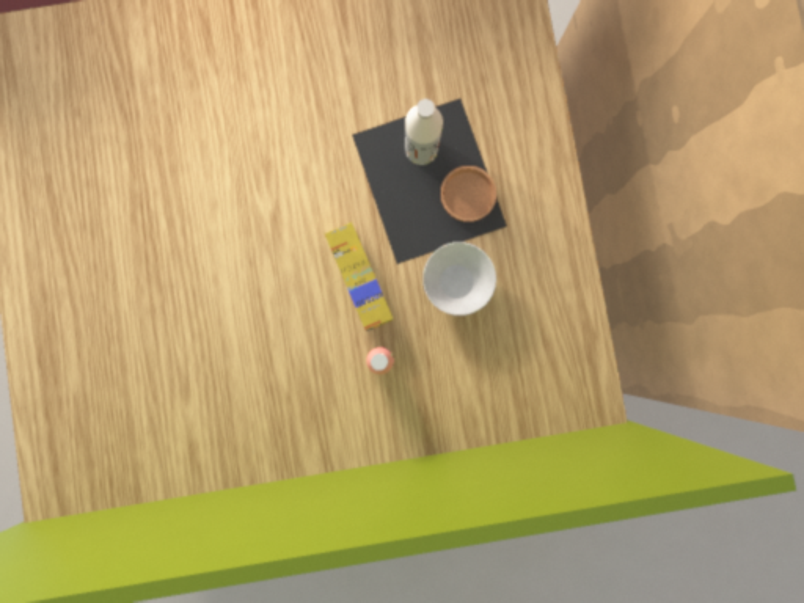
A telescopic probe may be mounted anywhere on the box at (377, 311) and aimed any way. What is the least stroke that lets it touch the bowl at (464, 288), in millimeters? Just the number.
76
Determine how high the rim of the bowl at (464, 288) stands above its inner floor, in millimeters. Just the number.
56
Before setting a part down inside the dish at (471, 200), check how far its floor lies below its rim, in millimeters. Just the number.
20
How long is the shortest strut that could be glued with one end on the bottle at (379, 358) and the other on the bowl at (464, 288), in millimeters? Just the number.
122
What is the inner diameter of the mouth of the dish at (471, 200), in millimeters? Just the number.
102
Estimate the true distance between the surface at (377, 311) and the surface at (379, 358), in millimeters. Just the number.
109
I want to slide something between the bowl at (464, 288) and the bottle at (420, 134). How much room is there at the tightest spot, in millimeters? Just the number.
179
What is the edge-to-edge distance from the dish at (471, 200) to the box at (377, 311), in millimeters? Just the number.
181
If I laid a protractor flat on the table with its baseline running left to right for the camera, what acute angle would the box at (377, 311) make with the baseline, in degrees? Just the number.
67
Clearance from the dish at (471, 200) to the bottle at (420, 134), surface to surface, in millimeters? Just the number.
47
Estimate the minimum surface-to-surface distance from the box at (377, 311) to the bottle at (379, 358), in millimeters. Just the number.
39
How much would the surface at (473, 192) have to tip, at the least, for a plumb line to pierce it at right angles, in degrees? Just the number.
0
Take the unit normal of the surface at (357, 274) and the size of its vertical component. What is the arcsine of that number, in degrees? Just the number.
90
